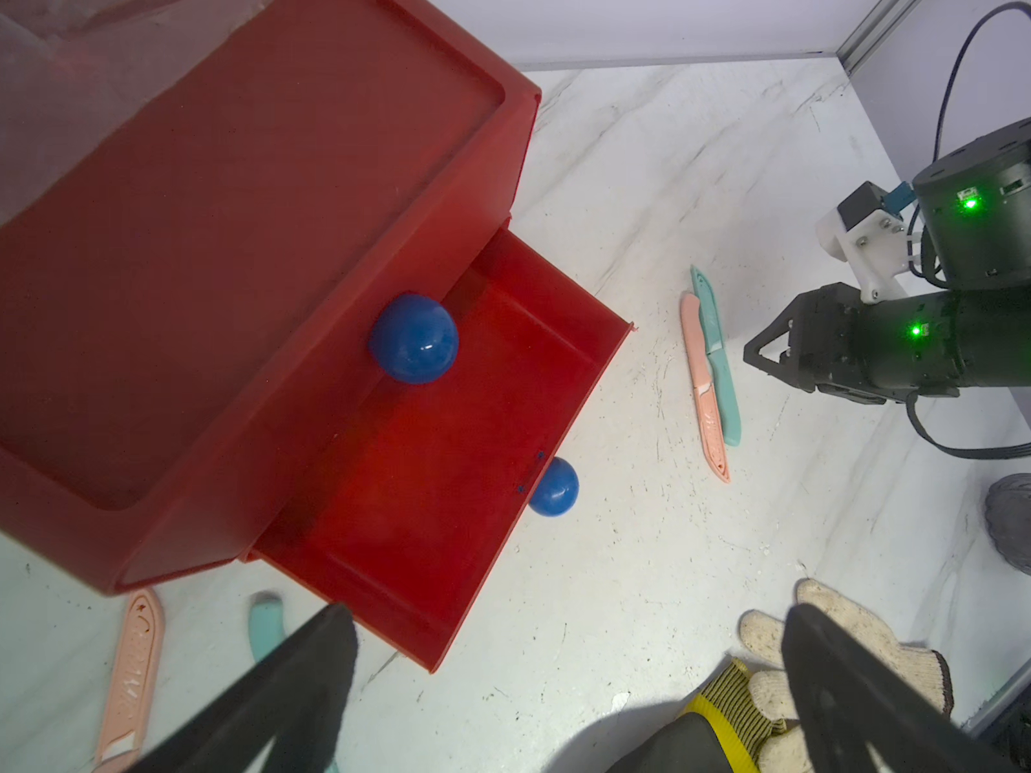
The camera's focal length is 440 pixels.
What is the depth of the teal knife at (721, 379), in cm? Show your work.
Physical size: about 16.8 cm
Opposite edges: (700, 271), (735, 445)
Size in pixels = sqrt((735 - 700)^2 + (445 - 271)^2) = 177 px
Distance from the camera = focal length * physical size / size in pixels = 440 * 16.8 / 177 = 41.8 cm
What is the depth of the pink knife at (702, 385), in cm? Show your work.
Physical size: about 16.7 cm
Opposite edges: (686, 293), (719, 476)
Size in pixels = sqrt((719 - 686)^2 + (476 - 293)^2) = 186 px
Distance from the camera = focal length * physical size / size in pixels = 440 * 16.7 / 186 = 39.5 cm
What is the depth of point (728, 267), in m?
0.463
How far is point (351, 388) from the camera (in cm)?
16.7
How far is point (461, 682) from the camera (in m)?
0.299
